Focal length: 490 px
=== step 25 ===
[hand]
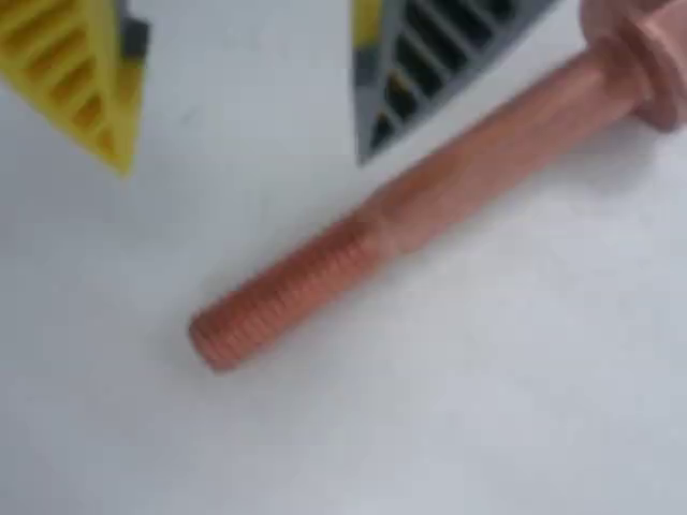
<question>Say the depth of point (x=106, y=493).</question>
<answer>about 16.3 cm</answer>
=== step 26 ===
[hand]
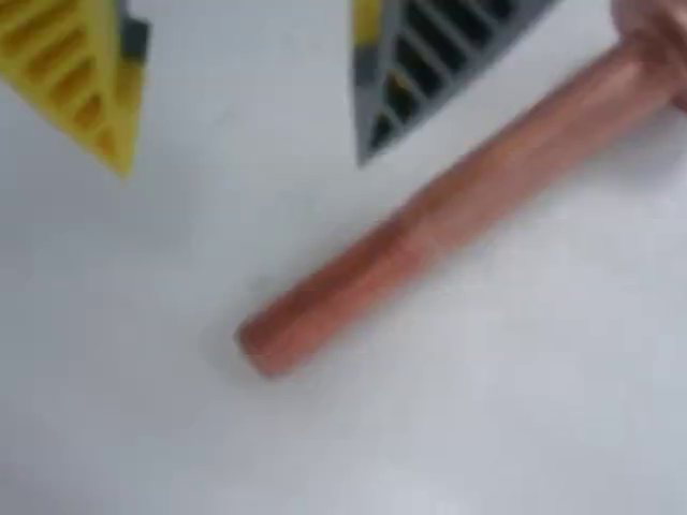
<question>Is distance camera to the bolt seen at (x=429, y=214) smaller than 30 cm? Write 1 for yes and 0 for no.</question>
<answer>1</answer>
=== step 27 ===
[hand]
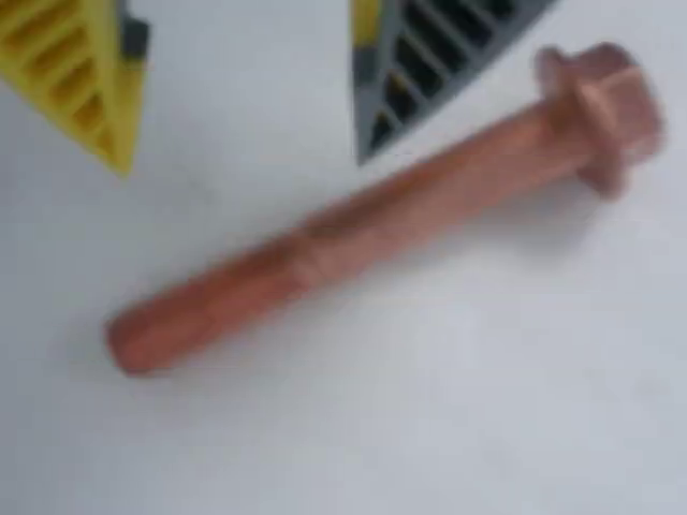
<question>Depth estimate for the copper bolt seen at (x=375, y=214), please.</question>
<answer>about 12.4 cm</answer>
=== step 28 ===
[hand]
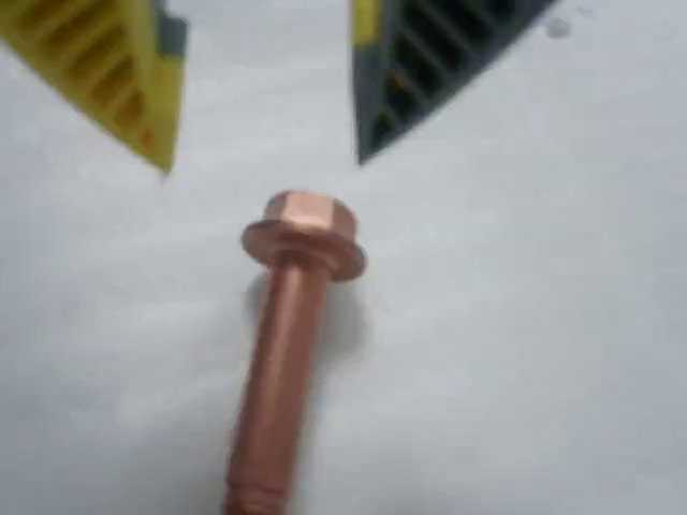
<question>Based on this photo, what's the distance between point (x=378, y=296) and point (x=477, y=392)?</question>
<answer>about 5.7 cm</answer>
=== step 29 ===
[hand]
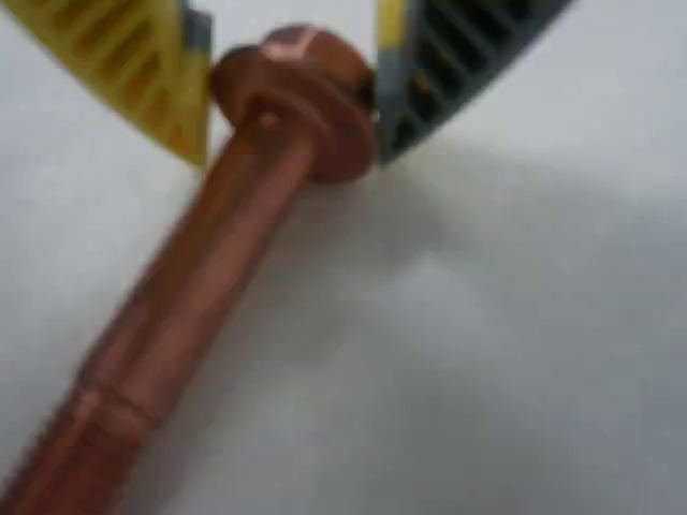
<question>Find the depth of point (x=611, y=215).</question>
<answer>about 13.4 cm</answer>
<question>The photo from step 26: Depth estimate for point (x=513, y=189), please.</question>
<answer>about 13.9 cm</answer>
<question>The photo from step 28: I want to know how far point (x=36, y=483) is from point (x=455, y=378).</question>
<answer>about 20.2 cm</answer>
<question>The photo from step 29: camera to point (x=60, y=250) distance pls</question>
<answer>about 11.9 cm</answer>
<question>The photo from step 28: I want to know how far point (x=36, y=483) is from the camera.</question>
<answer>about 23.1 cm</answer>
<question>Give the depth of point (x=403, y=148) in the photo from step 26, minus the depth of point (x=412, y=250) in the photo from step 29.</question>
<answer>2.2 cm</answer>
